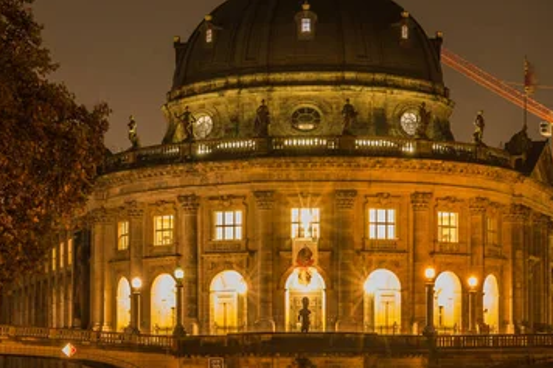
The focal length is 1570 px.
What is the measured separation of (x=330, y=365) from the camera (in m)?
77.7

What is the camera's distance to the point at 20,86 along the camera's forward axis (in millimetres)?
36438

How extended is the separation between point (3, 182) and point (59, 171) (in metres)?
1.57

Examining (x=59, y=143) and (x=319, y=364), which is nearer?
(x=59, y=143)

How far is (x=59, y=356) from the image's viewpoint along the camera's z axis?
251 ft

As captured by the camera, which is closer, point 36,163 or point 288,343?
point 36,163

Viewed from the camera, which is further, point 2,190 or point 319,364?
point 319,364

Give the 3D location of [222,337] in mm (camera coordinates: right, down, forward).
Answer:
(-2686, 7713, 79026)

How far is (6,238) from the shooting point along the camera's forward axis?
117 ft

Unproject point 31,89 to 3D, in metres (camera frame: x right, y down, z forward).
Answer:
(-5.62, -2.18, 36.52)

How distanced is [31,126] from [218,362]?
41953 mm

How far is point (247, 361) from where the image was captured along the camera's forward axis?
3057 inches

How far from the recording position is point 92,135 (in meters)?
37.4

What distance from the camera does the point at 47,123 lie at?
35987mm

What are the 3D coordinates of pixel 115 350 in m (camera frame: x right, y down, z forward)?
(-7.95, 8.23, 78.26)

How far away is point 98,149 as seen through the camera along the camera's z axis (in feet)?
125

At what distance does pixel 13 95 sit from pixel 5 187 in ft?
6.79

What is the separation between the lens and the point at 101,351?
254 ft

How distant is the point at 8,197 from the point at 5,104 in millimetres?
2244

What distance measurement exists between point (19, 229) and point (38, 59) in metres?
4.12

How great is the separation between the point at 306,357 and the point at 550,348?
1211 cm
